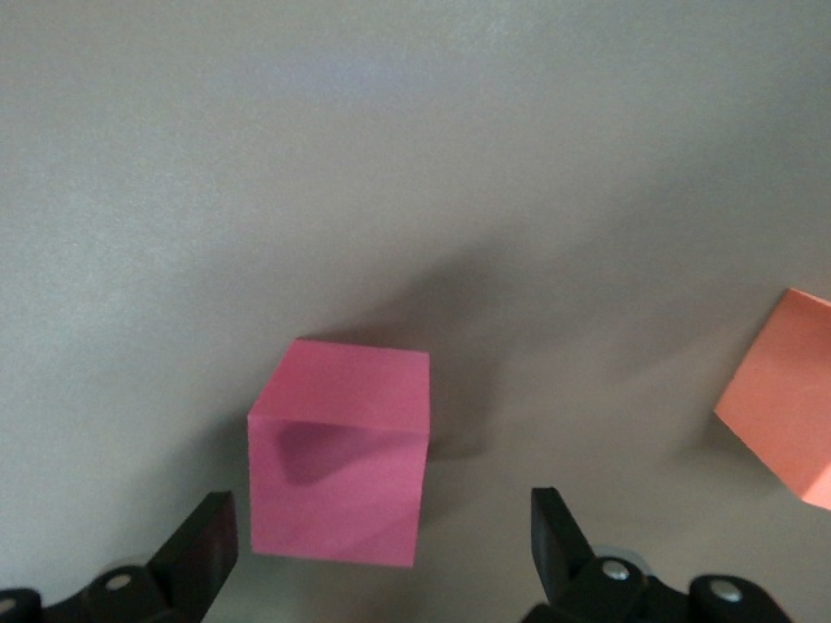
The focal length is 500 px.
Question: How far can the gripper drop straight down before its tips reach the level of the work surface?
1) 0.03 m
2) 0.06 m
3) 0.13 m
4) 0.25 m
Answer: 2

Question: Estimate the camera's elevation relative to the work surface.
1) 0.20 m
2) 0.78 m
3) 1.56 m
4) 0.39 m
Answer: 1

